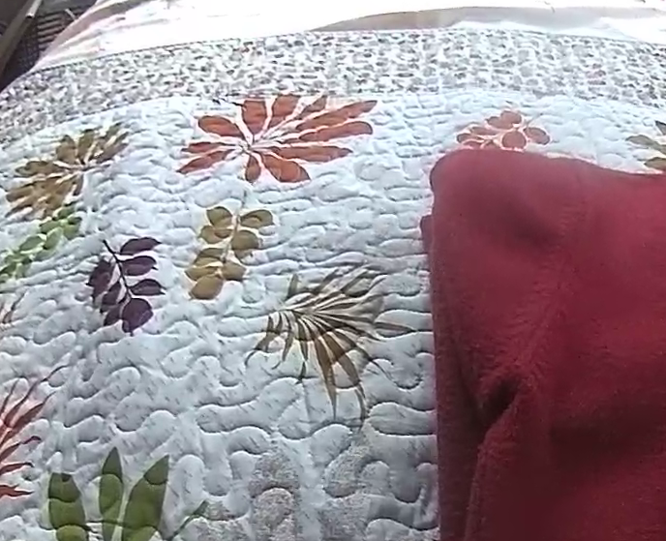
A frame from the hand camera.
Of the two, the point at (360, 167) and the point at (236, 434), the farther is the point at (360, 167).
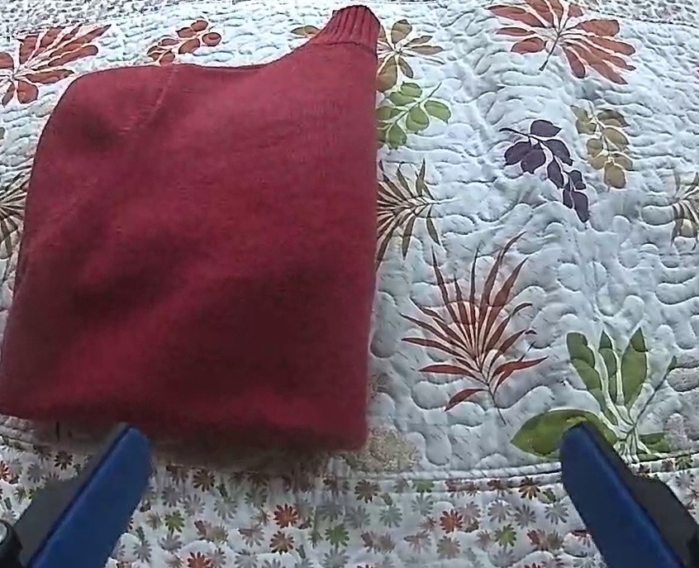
Of the two, the point at (54, 40) and the point at (678, 405), the farther is the point at (54, 40).
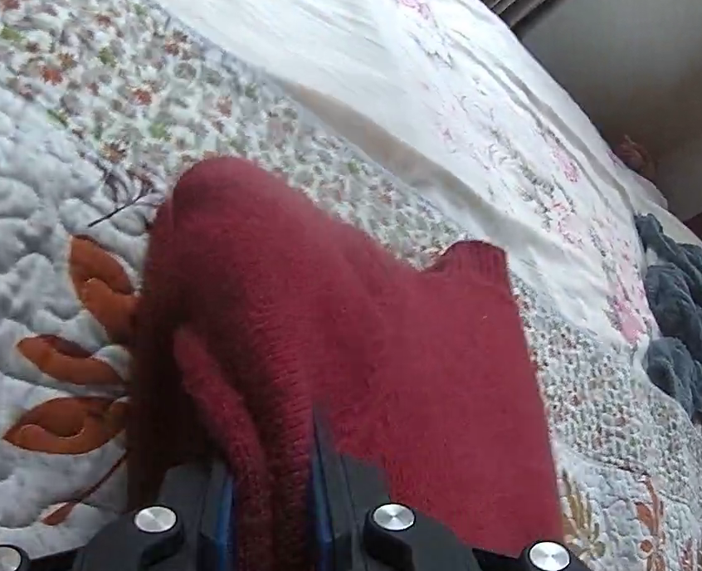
Of the two, the point at (283, 321) and the point at (529, 218), the farther is the point at (529, 218).
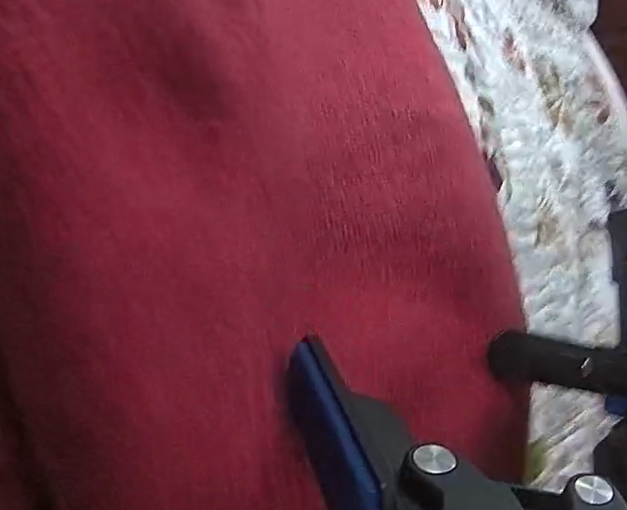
Of the two, the point at (323, 366) and the point at (497, 321), the farther is the point at (497, 321).
